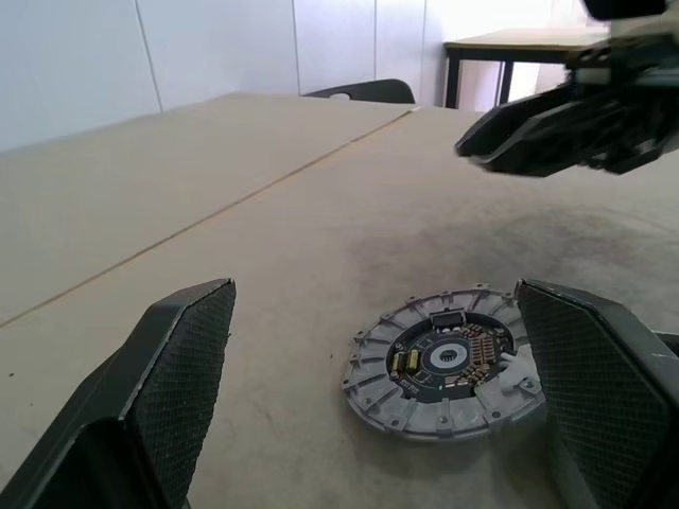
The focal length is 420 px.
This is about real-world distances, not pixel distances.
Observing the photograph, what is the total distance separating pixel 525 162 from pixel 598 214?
0.161 m

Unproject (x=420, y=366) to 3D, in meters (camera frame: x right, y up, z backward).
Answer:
(0.033, -0.046, -0.173)

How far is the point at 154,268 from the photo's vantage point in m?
0.284

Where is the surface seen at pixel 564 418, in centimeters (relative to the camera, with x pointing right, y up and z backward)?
(4.3, -3.2, -8.0)

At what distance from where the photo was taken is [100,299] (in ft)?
0.844

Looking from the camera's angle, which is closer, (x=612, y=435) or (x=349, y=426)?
(x=612, y=435)

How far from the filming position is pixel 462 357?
17.2 centimetres

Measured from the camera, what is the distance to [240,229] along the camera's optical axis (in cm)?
32.9

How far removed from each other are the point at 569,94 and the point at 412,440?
0.179m

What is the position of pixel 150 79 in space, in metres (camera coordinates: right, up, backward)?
(-0.344, 0.318, -0.754)

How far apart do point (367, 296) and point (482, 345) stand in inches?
3.29

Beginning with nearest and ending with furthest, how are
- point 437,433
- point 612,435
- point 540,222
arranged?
point 612,435 → point 437,433 → point 540,222

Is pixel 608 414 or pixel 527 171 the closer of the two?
pixel 608 414

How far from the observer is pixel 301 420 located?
17.2 cm

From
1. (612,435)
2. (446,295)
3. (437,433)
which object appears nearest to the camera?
(612,435)

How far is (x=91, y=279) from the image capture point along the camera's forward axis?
28.3 centimetres

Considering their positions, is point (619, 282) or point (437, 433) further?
point (619, 282)

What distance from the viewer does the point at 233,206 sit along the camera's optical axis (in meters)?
0.379

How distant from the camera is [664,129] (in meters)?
0.198

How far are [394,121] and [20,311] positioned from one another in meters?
0.516

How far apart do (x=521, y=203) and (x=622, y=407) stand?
30.7cm

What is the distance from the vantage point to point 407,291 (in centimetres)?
24.8
